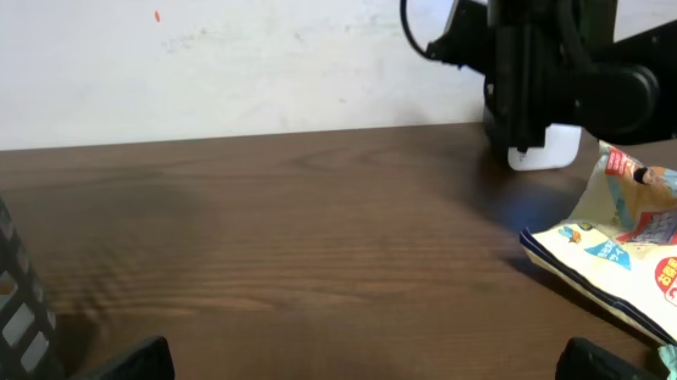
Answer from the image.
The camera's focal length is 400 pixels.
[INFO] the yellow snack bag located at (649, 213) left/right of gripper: right
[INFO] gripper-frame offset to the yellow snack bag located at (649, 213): right: 24.4 cm, down: 6.9 cm, forward: 23.1 cm
